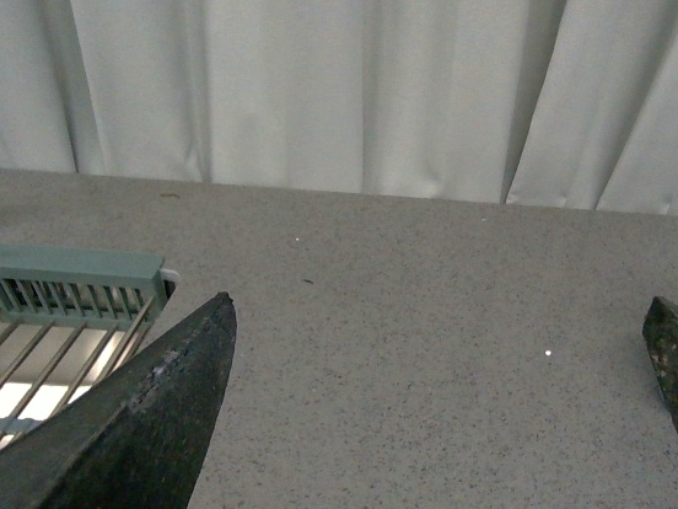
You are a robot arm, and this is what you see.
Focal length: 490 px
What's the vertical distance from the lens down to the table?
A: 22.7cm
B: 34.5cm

B: 34.5cm

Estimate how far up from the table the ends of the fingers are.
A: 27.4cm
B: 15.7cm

A: 27.4cm

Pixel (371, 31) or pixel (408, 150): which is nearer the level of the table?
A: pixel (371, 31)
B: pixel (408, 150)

B: pixel (408, 150)

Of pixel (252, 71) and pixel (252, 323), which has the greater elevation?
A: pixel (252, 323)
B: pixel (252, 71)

B: pixel (252, 71)

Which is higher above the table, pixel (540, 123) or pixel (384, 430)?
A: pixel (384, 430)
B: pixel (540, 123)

B: pixel (540, 123)

